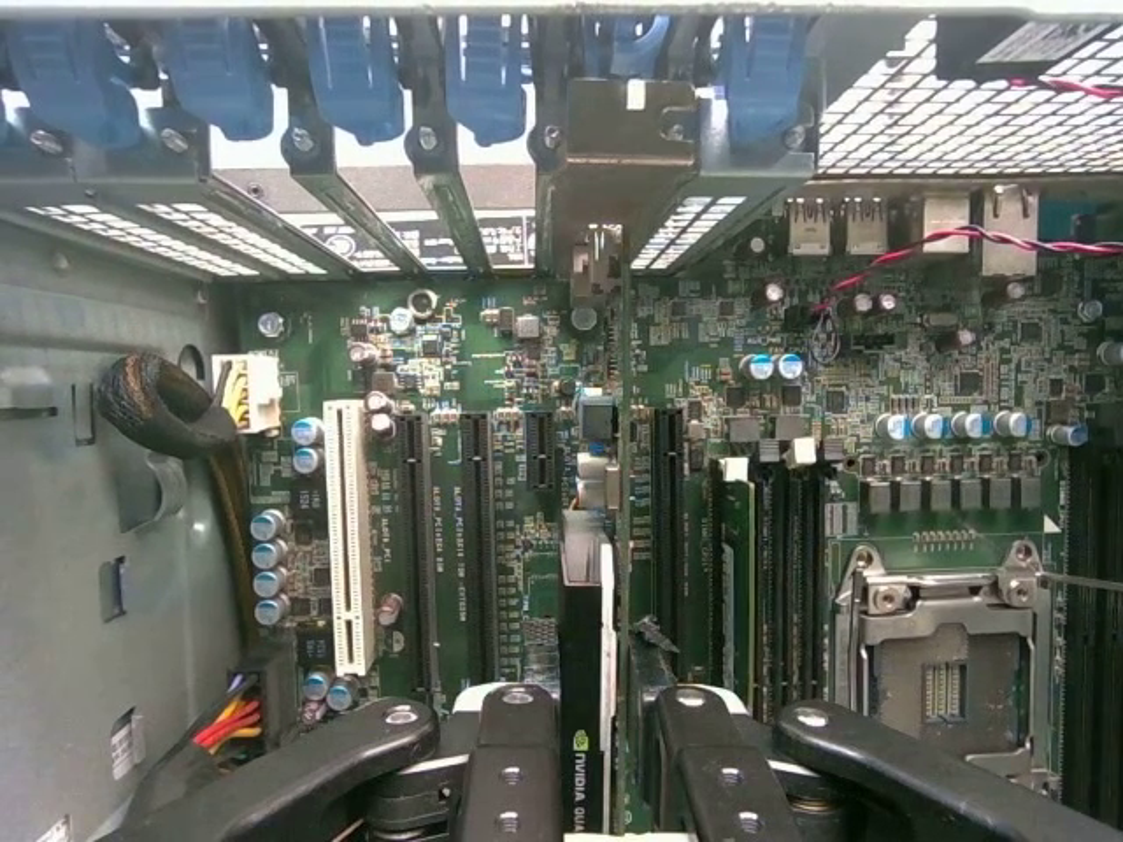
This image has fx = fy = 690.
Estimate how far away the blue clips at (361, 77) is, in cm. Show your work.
Actual span ≈ 1.2 cm
Endpoints: (315, 86), (394, 72)
Apparent span = √((394 − 315)² + (86 − 72)²) = 80 px
Distance = focal length × actual span / apparent span = 690 × 1.2 / 80 = 10.3 cm
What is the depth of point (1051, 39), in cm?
8.7
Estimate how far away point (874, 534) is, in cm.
23.2
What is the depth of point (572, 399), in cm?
22.6
